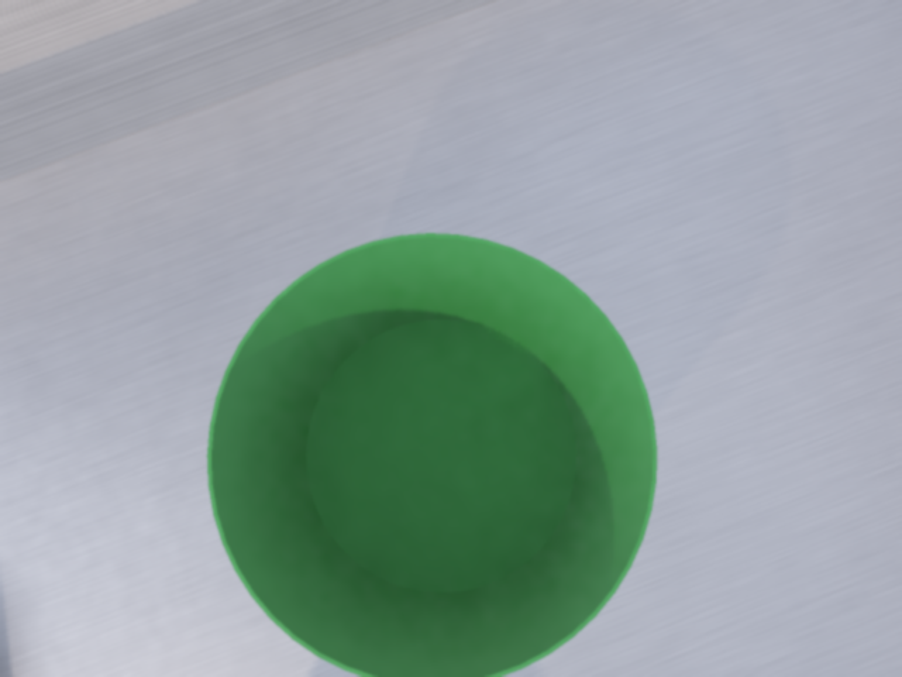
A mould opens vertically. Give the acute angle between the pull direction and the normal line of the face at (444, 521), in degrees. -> approx. 0 degrees
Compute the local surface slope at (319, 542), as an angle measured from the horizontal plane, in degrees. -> approx. 82 degrees
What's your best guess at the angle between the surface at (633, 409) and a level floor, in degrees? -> approx. 84 degrees
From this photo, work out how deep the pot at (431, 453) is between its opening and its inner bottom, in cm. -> approx. 10 cm
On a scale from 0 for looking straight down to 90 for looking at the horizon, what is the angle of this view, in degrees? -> approx. 7 degrees
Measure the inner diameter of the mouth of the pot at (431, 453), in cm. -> approx. 14 cm
